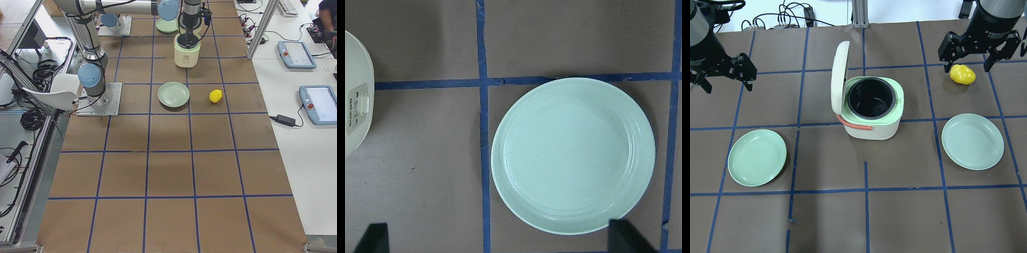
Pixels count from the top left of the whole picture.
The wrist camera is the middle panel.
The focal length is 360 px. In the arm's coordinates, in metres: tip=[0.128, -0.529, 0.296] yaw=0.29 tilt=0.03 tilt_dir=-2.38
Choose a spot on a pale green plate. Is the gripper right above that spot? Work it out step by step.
Pale green plate: at (573, 155)
Spot straight below the gripper: (485, 118)
Gap right in the image ≈ 0.110 m
Gap up in the image ≈ -0.048 m
Image right, in the arm's axes = (cos(yaw), sin(yaw)) = (cos(0.29), sin(0.29)) = (0.958, 0.286)
Image up, in the arm's axes = (-sin(yaw), cos(yaw)) = (-0.286, 0.958)
Move = gap right * image right + gap up * image up = 0.110 * (0.958, 0.286) + (-0.048) * (-0.286, 0.958) = (0.119, -0.015) m
Target = tip + move = (0.128, -0.529) + (0.119, -0.015) = (0.247, -0.544) m
Distance to move = sqrt(0.119^2 + (-0.015)^2) = 0.120 m
Lined up (within 0.02 m)? 0.120 >= 0.02, so no
